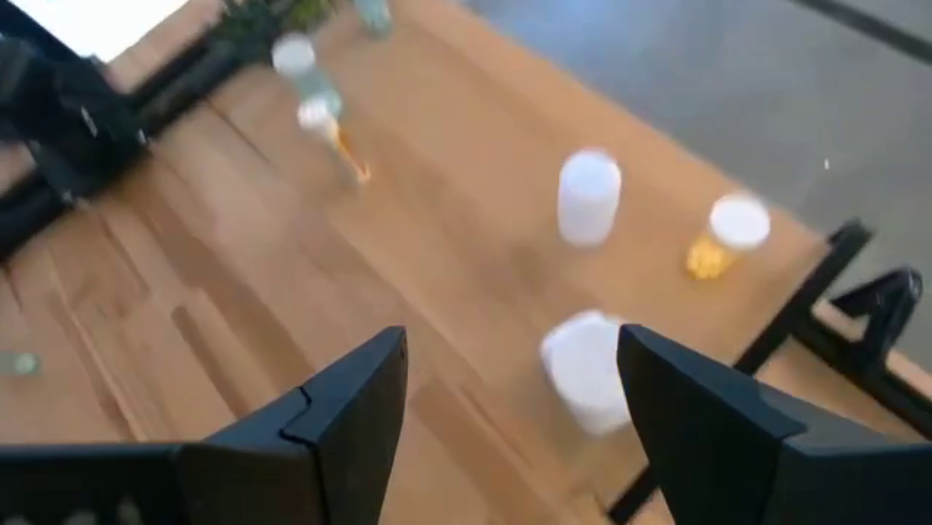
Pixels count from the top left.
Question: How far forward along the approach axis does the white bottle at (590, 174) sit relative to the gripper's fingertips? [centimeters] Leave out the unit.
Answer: 15

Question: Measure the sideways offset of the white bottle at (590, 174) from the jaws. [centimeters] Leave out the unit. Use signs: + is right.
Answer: +5

